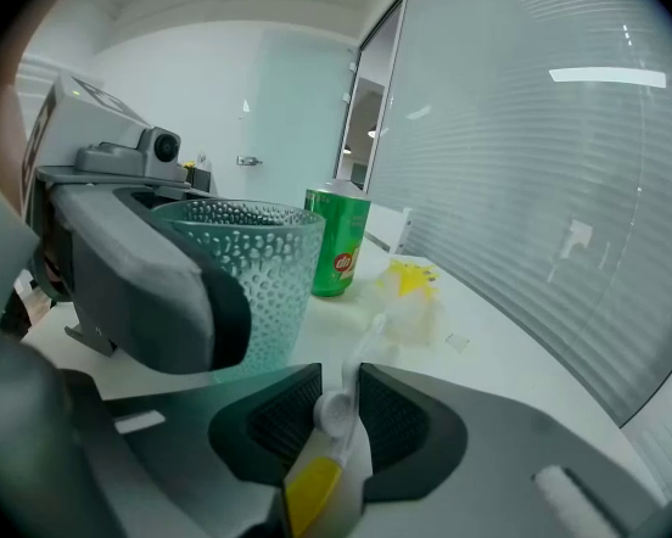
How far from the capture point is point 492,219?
31.6 cm

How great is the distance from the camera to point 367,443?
0.09 meters

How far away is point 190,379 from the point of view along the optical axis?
0.321 feet

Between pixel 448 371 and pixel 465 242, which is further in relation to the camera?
pixel 465 242

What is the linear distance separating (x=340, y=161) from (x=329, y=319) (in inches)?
74.90

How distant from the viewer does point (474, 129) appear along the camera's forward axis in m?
0.33

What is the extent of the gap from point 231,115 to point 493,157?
1982 millimetres

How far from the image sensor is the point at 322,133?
1.53 m

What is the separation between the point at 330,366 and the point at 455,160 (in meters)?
0.56

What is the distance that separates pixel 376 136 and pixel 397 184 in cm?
38.2

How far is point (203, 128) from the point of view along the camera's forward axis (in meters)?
1.24

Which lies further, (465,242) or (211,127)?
(211,127)

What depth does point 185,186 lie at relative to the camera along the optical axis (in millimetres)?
99

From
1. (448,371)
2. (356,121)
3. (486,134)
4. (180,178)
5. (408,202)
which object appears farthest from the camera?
(356,121)

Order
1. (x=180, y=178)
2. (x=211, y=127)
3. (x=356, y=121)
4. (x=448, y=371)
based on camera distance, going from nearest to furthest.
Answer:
(x=180, y=178)
(x=448, y=371)
(x=211, y=127)
(x=356, y=121)

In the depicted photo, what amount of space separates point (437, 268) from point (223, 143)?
1968mm

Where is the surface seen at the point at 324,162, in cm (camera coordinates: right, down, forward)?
(-11.8, -104.8, 166.6)

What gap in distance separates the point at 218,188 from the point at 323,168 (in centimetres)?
103.0

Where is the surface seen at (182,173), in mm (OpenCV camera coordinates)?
(-105, -65, 96)

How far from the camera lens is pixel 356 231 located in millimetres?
169

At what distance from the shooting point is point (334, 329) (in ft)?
0.52

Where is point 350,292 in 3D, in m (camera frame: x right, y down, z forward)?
(0.017, 0.028, 0.217)

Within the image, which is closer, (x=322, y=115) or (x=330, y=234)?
(x=330, y=234)
